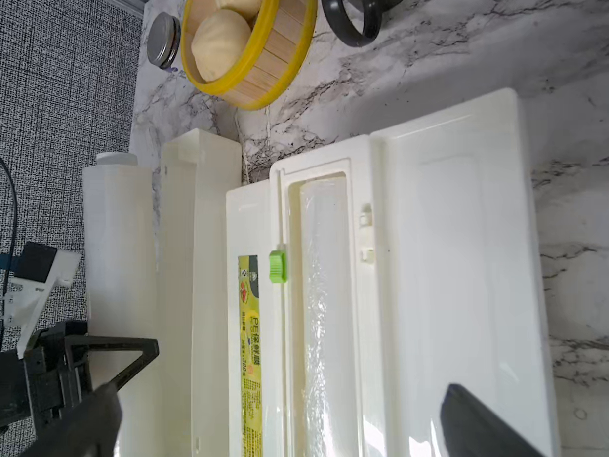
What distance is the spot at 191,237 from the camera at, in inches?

About 14.2 inches.

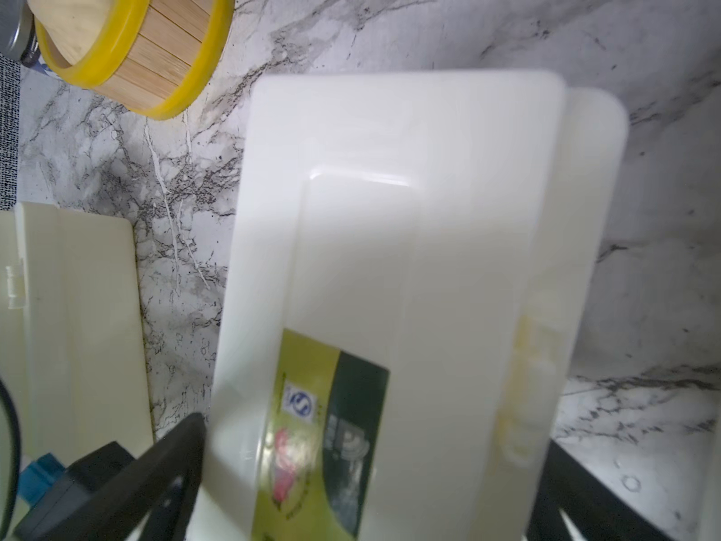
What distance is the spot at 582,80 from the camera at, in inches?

About 4.8 inches.

